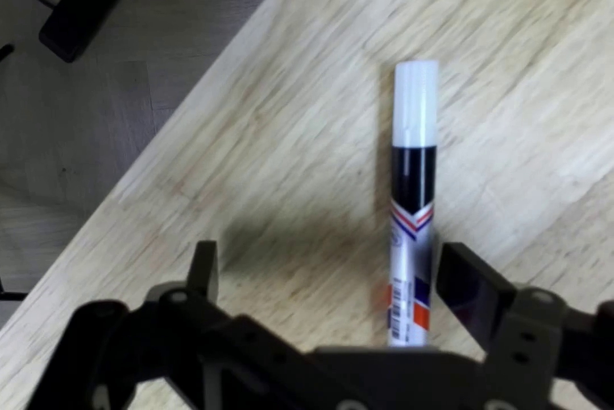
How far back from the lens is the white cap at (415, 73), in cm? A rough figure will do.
14 cm

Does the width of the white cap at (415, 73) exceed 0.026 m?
no

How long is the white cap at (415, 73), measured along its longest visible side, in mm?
28 mm

